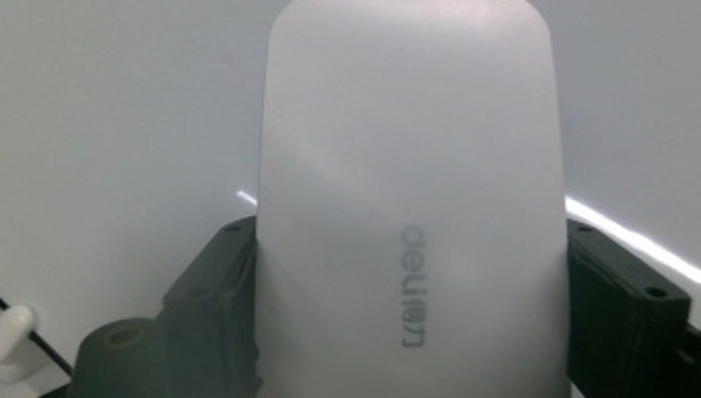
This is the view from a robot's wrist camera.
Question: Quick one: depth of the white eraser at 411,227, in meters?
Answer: 0.082 meters.

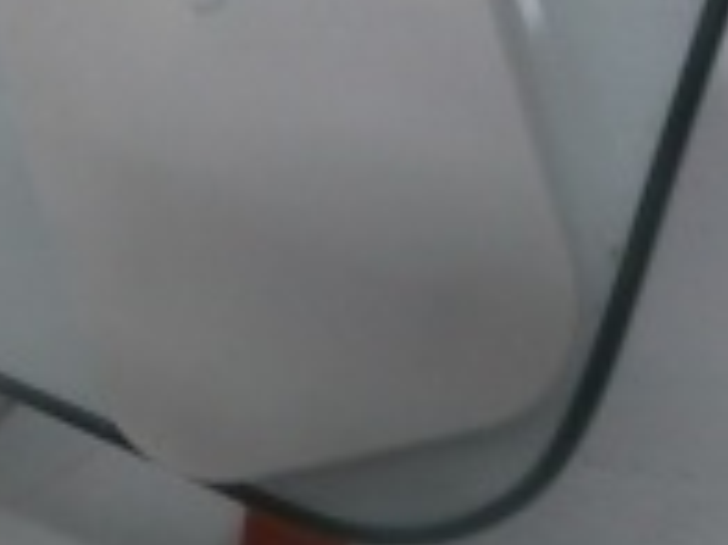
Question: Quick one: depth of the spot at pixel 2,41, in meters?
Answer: 0.177 meters.

